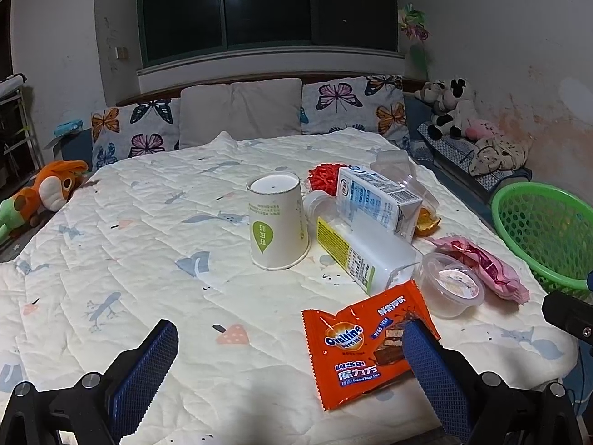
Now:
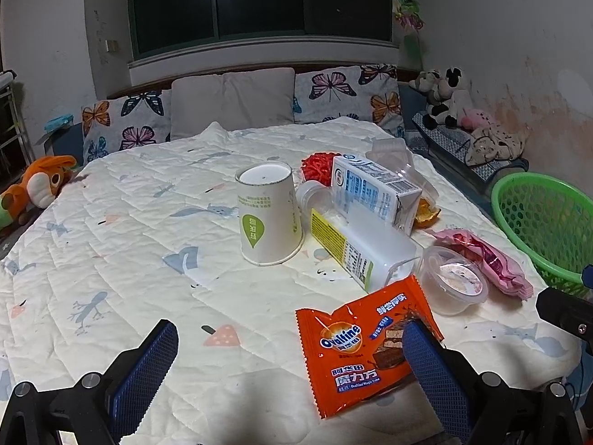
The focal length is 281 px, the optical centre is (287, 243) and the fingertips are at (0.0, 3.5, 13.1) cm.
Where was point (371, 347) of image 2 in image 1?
[372, 346]
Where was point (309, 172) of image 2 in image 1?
[316, 182]
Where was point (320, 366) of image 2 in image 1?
[324, 362]
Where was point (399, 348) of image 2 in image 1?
[399, 347]
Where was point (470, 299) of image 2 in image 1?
[467, 302]
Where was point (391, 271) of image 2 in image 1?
[391, 276]
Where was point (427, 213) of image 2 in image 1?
[427, 222]
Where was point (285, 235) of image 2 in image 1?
[293, 241]
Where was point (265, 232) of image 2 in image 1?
[274, 238]
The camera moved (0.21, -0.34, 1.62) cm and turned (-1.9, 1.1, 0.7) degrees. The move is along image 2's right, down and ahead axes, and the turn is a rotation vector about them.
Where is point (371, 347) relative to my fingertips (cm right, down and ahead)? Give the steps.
In image 1: (372, 346)
Lens distortion: small
Corrected for the turn = (372, 346) rotated by (1.9, -1.1, -0.7) degrees = (366, 334)
Shift in y = 334 - 347 = -13 px
Pixels from centre = 334 - 243 = 91 px
Depth = (focal length * move down - pixels from centre * move ahead) / shift = (281 * (-0.34) - 91 * 1.62) / (-13) = (-95.54 - 147.42) / (-13) = -242.96 / (-13) = 18.7 cm
Right of the camera ~ 6.0 cm
Down from the camera ~ 7.5 cm
Offset = (right, down, depth) - fingertips = (6.0, 7.5, 18.7) - (0.0, 3.5, 13.1) = (6.0, 4.0, 5.6) cm
If I closed now, would that point be between the fingertips? no
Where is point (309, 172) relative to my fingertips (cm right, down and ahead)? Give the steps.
In image 1: (316, 182)
Lens distortion: small
Corrected for the turn = (316, 182) rotated by (1.9, -1.1, -0.7) degrees = (310, 172)
Shift in x = 310 - 309 = 1 px, too small to triangulate
Depth ~ 35.0 cm
Right of the camera ~ 2.8 cm
Down from the camera ~ -9.0 cm
Offset = (right, down, depth) - fingertips = (2.8, -9.0, 35.0) - (0.0, 3.5, 13.1) = (2.8, -12.5, 21.9) cm
If I closed now, would that point be between the fingertips? no
